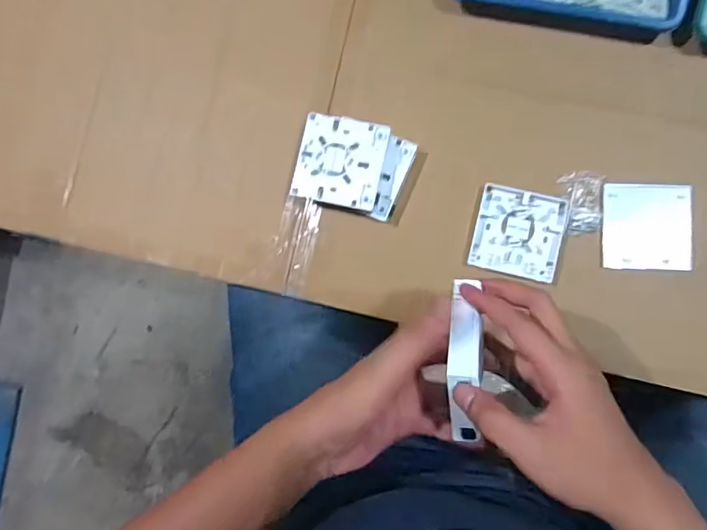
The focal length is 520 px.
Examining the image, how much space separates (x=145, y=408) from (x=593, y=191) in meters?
1.281

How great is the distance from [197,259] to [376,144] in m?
0.235

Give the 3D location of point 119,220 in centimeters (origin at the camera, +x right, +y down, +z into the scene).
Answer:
(-25.8, -5.2, 60.5)

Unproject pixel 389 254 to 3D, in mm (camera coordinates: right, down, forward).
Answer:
(40, -12, 540)

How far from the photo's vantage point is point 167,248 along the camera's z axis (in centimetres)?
59.0

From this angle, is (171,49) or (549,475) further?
(171,49)

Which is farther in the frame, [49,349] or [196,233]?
[49,349]

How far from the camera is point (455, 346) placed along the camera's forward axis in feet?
1.142

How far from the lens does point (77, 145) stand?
613 millimetres

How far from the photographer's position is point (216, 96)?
59.5 centimetres

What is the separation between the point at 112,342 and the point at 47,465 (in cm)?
33.8

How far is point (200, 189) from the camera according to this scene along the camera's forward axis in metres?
0.595

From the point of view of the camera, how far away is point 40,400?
1.449m

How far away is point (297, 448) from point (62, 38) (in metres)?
0.534

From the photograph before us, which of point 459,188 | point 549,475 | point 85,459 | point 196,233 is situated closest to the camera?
point 549,475

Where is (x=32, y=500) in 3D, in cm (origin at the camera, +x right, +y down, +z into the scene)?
(-79.7, 58.4, 143.1)

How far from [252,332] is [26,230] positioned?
28.0 cm

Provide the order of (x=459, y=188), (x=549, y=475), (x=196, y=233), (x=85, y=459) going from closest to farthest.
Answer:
(x=549, y=475) → (x=459, y=188) → (x=196, y=233) → (x=85, y=459)

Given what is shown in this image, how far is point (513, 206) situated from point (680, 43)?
0.790ft

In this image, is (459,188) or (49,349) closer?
(459,188)

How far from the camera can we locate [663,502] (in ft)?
1.000

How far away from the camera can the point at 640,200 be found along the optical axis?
497mm

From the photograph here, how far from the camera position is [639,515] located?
0.304m
